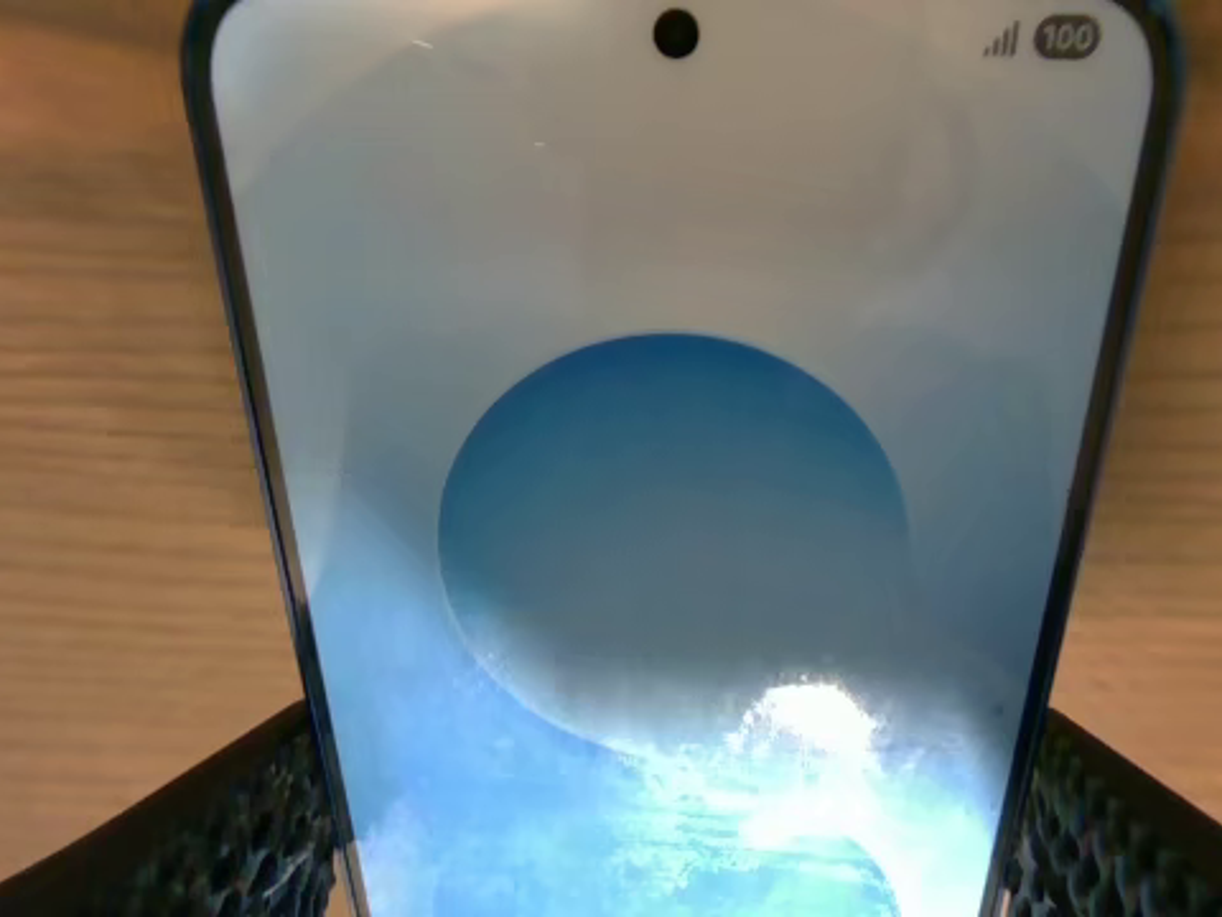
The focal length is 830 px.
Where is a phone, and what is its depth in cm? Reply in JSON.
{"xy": [681, 258], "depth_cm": 6.8}
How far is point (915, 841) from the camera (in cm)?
9.1
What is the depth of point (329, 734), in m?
0.087
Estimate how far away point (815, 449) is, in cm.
7.4
